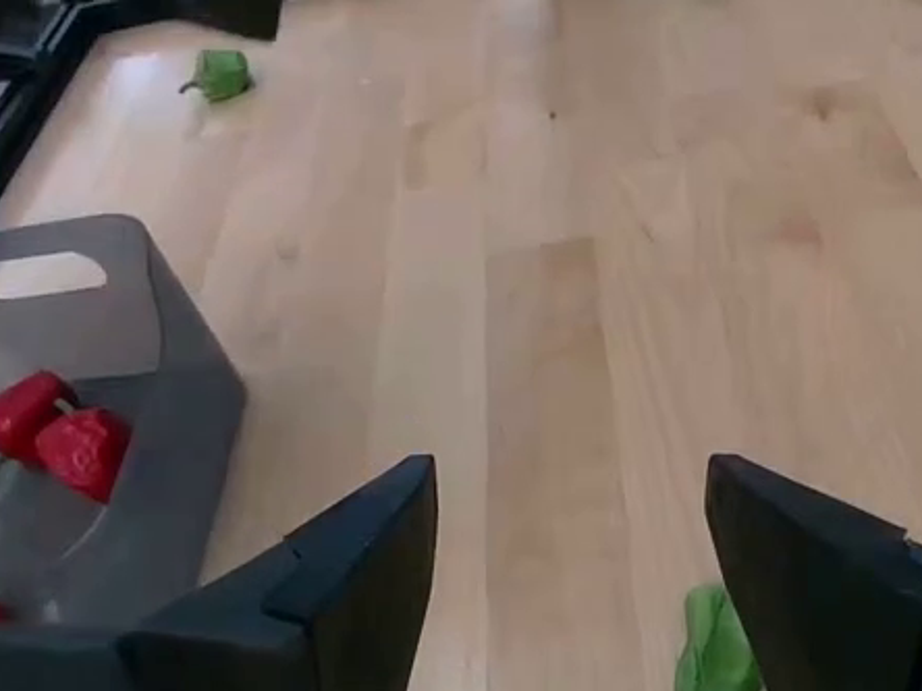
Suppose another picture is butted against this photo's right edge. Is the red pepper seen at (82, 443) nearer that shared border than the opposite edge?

no

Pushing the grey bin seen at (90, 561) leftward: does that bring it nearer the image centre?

no

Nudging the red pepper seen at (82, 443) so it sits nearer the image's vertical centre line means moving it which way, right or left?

right

